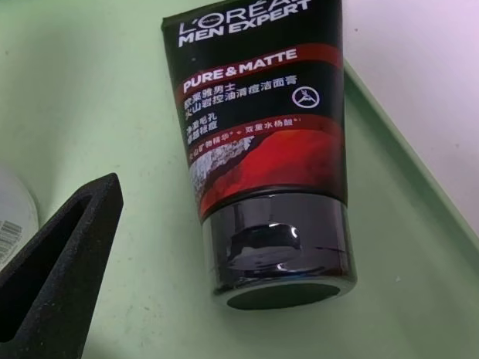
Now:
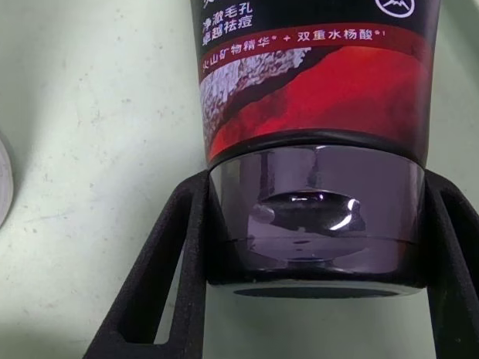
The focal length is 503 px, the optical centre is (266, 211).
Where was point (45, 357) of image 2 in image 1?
hidden
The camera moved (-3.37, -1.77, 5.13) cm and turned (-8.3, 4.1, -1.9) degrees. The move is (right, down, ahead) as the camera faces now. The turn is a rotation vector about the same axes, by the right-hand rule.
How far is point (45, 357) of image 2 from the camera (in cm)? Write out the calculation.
Same point in image 1: hidden, so can't triangulate
Estimated depth ≈ 13.4 cm
